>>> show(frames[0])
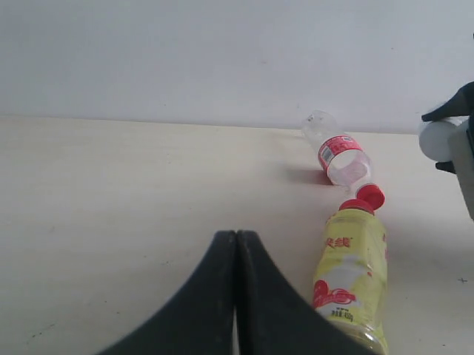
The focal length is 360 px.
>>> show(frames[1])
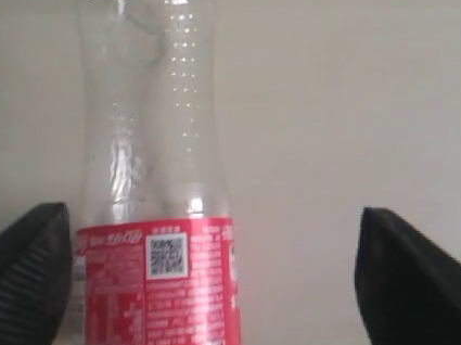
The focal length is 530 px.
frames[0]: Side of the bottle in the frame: right.
